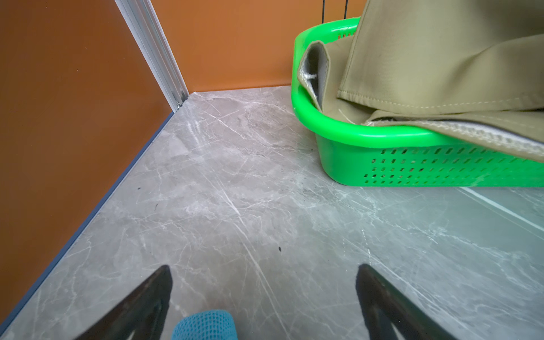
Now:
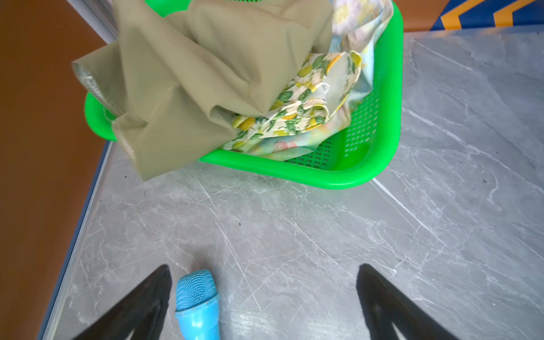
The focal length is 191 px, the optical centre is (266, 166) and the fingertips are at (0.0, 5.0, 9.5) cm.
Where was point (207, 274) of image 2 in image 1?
[227, 318]
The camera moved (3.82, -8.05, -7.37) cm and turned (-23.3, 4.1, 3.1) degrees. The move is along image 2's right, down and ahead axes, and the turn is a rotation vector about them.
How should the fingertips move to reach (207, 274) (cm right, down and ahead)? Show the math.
In image 1: (227, 318)
Lens distortion: small
Without the rotation = (227, 318) rotated by (23.3, -4.1, -3.1) degrees = (226, 221)
Shift in y = 221 - 274 = -53 px
Pixels from centre = 221 - 166 = 55 px
Depth = (focal length * move down - pixels from centre * move ahead) / shift = (191 * (-8.05) - 55 * (-7.37)) / (-53) = (-1537.55 - (-405.35)) / (-53) = -1132.2 / (-53) = 21.4 cm
Right of the camera ≈ -6.5 cm
Down from the camera ≈ 11.3 cm
Offset = (right, down, depth) - fingertips = (-6.5, 11.3, 21.4) - (0.0, 5.0, 9.5) = (-6.5, 6.3, 11.9) cm
Between the fingers? no
